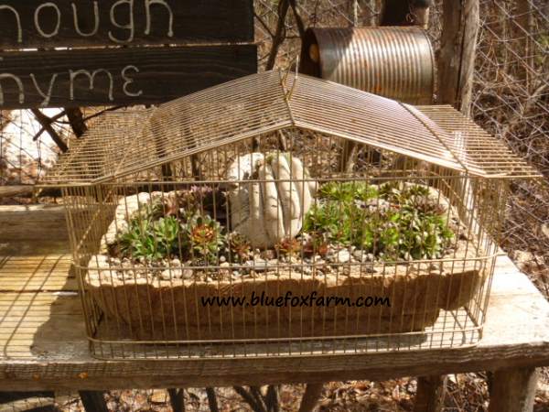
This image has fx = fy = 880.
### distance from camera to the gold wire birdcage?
0.90 m

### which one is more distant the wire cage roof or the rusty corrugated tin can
the rusty corrugated tin can

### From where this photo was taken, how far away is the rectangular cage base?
0.87 m

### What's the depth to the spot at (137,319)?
0.86 m

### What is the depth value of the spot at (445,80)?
1.14 m

